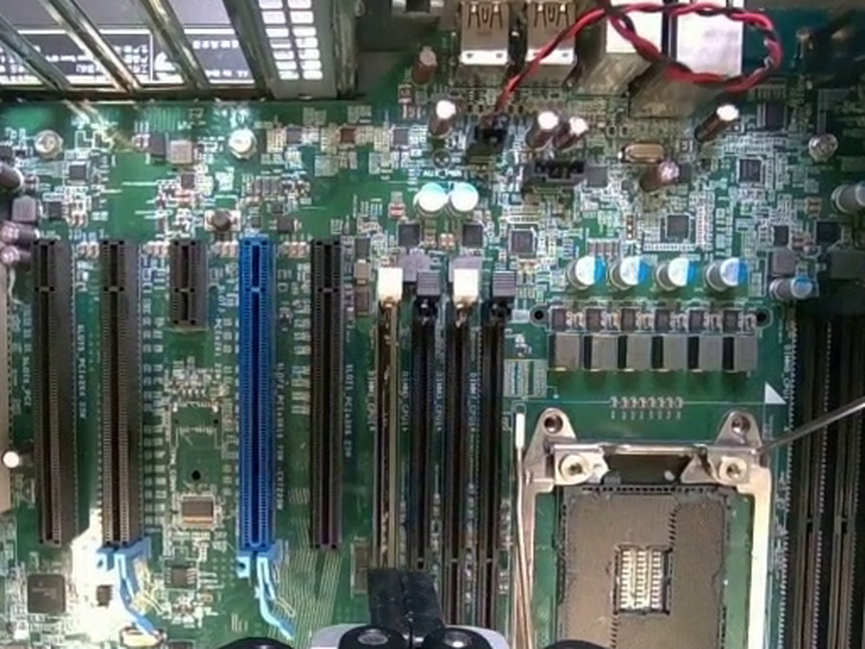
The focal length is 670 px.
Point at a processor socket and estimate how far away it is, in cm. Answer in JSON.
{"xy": [639, 565], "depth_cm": 19.9}
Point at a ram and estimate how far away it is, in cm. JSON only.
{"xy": [422, 444], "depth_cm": 19.7}
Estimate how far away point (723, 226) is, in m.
0.19
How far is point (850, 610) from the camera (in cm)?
19.9
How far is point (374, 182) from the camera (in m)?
0.20
